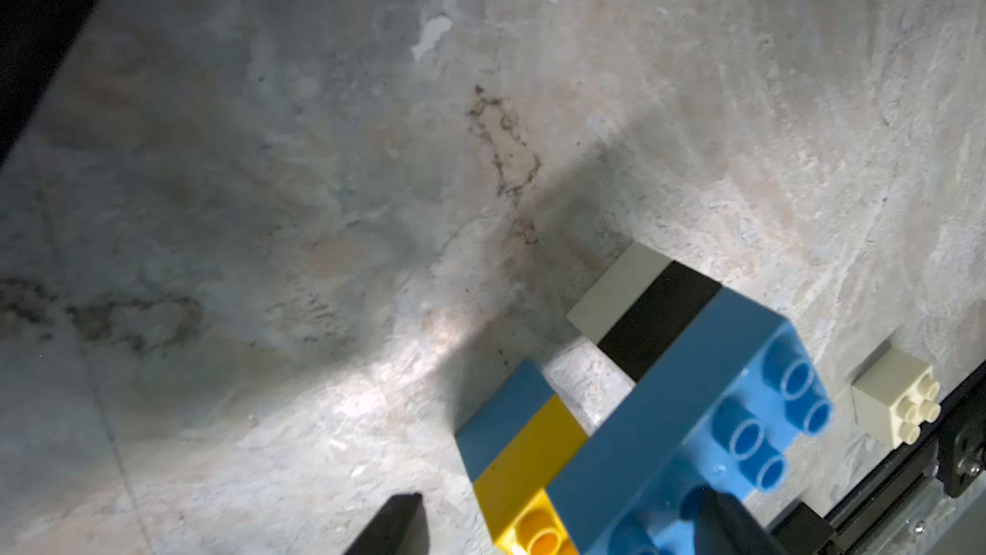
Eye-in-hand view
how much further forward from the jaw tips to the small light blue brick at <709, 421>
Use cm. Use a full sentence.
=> The approach depth from the fingertips to the small light blue brick at <709, 421> is about 0.9 centimetres.
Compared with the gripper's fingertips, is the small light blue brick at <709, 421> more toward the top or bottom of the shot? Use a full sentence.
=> The small light blue brick at <709, 421> is closer to the top edge than the gripper's fingertips.
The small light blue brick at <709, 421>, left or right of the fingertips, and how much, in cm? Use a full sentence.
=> The side offset from the fingertips to the small light blue brick at <709, 421> works out to 3.2 centimetres right.
